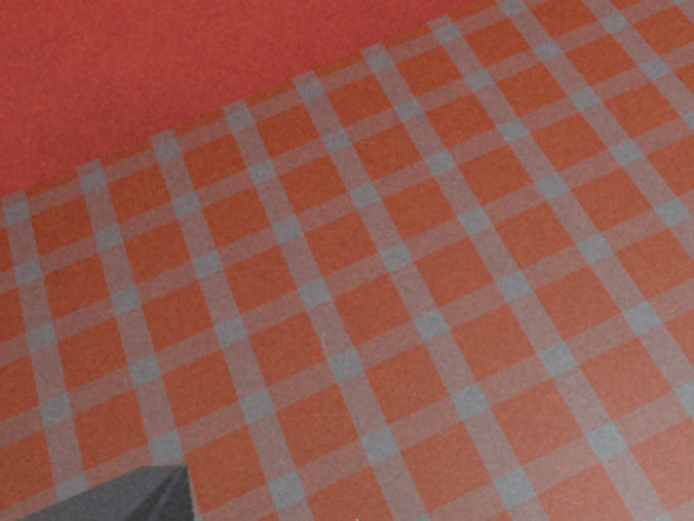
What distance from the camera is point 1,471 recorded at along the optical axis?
0.48 m

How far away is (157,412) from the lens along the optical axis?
47.7 centimetres

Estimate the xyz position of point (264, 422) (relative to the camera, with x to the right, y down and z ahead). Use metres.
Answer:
(-0.045, 0.091, 0.456)

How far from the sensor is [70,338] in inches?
20.50

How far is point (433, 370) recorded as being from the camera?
0.45 metres

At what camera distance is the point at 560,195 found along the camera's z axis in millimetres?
491

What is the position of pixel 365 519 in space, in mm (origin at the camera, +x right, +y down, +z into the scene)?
(10, 134, 411)

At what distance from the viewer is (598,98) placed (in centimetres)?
52.6

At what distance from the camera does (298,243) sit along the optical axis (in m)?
0.52

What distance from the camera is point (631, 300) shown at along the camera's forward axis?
17.30 inches

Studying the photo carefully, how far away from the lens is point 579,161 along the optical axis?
501 millimetres

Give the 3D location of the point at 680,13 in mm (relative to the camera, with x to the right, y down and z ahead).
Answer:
(237, -176, 550)
